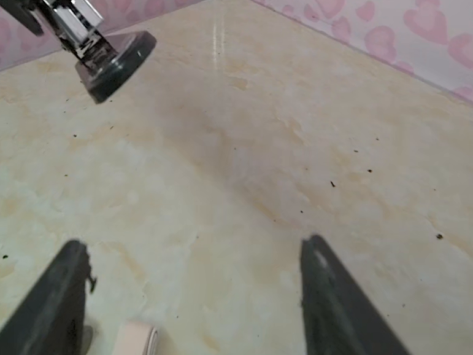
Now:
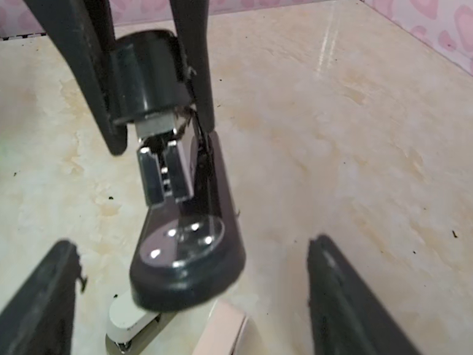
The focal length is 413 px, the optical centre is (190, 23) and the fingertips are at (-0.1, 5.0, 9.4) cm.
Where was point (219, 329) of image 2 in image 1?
[127, 349]
